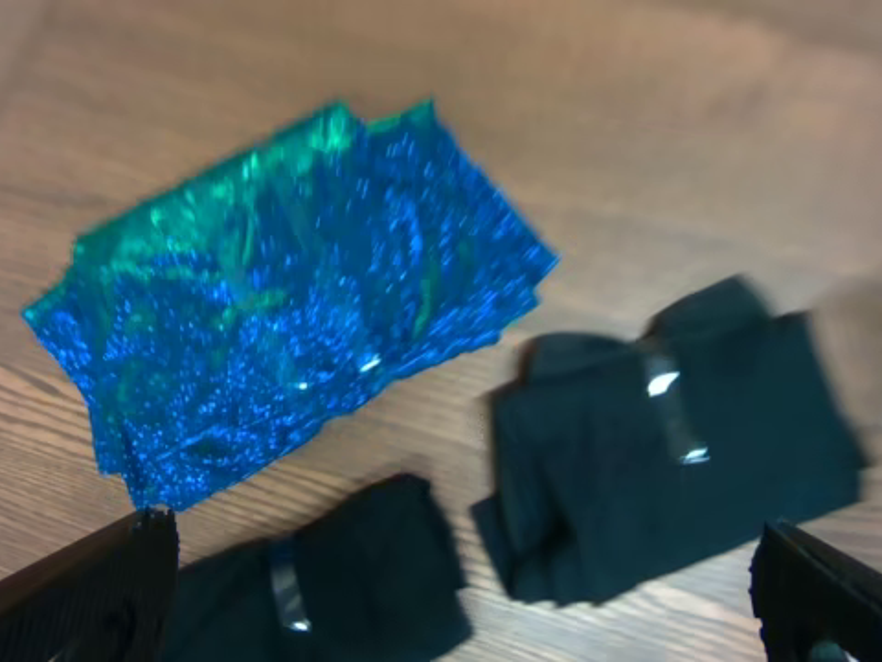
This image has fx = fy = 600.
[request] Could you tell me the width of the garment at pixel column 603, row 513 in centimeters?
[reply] 12.9 centimeters
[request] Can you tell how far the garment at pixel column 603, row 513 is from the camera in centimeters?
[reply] 31.1 centimeters
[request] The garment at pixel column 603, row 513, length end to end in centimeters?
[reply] 21.0 centimeters
